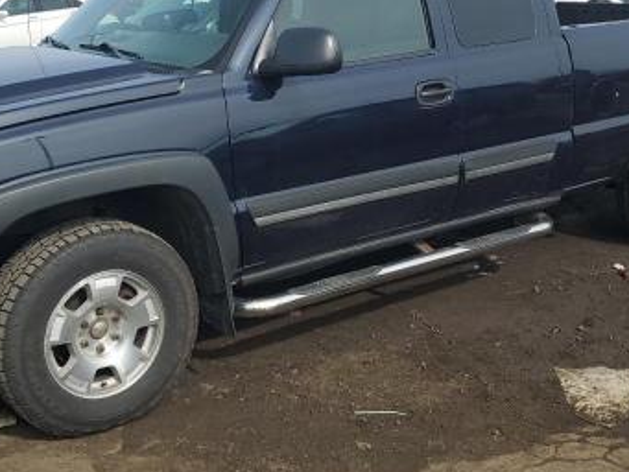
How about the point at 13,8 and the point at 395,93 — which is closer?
the point at 395,93

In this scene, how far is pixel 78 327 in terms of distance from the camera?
3.33 metres

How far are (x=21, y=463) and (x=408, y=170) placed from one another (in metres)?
1.99

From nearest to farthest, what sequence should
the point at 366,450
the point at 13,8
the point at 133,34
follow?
the point at 366,450 < the point at 133,34 < the point at 13,8

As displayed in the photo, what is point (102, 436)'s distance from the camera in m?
3.48

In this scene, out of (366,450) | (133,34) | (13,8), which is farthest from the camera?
(13,8)

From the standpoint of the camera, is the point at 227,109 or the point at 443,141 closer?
the point at 227,109

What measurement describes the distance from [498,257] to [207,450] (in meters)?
2.60

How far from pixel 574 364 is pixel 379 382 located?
34.5 inches

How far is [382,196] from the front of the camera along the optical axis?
13.1ft

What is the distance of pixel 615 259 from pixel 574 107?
1.13 m

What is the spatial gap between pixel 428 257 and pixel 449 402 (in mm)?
777

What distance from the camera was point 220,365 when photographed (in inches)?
159

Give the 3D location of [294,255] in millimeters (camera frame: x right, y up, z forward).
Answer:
(-86, -80, 3869)

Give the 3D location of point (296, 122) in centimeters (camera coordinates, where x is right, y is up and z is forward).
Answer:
(-7, 45, 365)

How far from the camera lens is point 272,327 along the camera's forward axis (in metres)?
4.44

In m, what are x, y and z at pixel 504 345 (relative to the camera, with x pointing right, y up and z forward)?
(0.86, -0.49, 4.24)

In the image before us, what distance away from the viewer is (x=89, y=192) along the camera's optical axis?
10.4ft

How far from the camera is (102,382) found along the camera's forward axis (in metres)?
3.45

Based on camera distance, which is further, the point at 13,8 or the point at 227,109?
the point at 13,8

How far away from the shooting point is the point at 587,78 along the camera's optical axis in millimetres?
4688

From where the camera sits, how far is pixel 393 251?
16.1 ft

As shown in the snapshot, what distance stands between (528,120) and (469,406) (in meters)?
1.51
